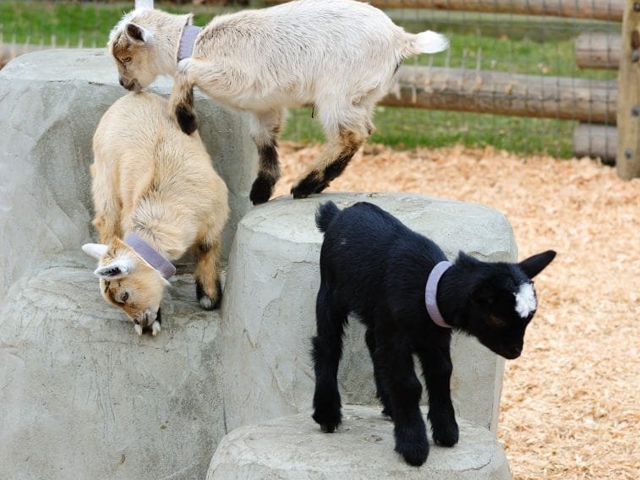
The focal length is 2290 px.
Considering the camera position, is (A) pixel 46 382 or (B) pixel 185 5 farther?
(B) pixel 185 5

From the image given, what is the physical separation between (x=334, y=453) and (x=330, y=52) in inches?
98.1

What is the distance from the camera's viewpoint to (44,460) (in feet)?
33.4

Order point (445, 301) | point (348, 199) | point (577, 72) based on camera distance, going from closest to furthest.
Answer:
point (445, 301)
point (348, 199)
point (577, 72)

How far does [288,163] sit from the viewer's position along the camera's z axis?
20.1 m

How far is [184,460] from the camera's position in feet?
33.0

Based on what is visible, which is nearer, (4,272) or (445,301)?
(445,301)

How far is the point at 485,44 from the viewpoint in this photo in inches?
999

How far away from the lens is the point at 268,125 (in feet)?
35.1

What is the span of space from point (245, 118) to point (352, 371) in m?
2.49

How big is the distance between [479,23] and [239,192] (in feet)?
48.6

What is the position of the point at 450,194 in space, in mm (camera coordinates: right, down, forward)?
(1039, -361, 18257)

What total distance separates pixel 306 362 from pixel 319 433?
789 millimetres

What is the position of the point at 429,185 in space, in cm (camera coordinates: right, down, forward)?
(90, -44, 1866)

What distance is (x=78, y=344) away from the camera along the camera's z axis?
9.96m

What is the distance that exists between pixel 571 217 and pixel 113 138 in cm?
747

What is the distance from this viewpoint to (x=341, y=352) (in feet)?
27.9

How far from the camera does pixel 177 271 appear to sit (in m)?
11.3

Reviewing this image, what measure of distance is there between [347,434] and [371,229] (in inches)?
32.1

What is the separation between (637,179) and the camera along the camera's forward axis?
1839 cm

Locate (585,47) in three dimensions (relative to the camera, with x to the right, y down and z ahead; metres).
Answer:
(2.23, -1.61, 19.18)

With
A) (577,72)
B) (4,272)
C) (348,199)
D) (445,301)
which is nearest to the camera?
(445,301)
